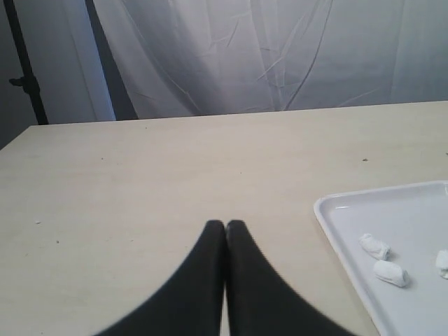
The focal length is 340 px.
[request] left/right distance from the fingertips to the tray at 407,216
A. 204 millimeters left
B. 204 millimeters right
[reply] B
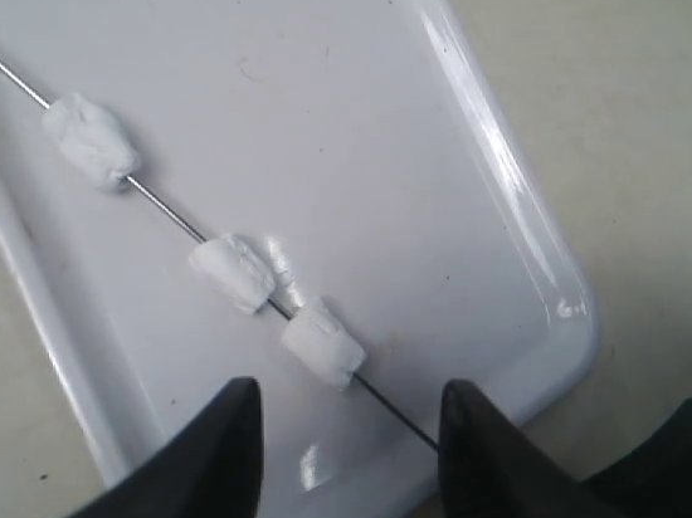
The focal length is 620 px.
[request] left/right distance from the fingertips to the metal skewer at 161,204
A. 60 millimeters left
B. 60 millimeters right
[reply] A
